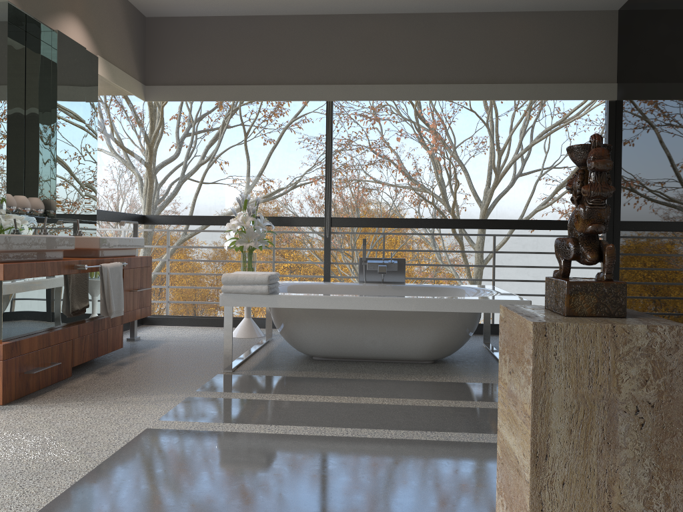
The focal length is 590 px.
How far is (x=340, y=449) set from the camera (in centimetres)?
240

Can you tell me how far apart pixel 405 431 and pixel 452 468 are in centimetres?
45

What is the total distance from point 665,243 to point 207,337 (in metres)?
3.75

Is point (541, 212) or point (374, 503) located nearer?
point (374, 503)

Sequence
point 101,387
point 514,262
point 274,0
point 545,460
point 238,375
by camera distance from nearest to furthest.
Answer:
point 545,460, point 101,387, point 238,375, point 274,0, point 514,262

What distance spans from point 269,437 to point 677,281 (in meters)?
3.22

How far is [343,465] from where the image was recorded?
223cm

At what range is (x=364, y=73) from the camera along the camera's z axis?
18.3ft

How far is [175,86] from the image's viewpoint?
5708 mm

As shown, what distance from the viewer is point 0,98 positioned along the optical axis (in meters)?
3.57

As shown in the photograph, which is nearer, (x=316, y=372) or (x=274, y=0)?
(x=316, y=372)

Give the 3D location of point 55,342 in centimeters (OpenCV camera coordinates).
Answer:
(-165, 53, 341)

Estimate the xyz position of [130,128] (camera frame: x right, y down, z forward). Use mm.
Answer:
(-2712, -1565, 7599)

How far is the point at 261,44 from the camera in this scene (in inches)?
222

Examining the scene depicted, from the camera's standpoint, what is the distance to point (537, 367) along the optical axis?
111 cm

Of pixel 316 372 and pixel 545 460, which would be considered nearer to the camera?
pixel 545 460

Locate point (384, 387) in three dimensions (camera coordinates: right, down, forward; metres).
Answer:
(0.25, 0.80, 3.44)

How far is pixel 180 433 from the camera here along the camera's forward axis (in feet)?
8.45

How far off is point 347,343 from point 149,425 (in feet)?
5.40

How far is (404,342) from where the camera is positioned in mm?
3999

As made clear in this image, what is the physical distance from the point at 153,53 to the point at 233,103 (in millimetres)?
12873

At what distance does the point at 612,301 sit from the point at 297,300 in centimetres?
269

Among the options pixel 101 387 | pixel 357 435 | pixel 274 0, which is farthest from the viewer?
pixel 274 0
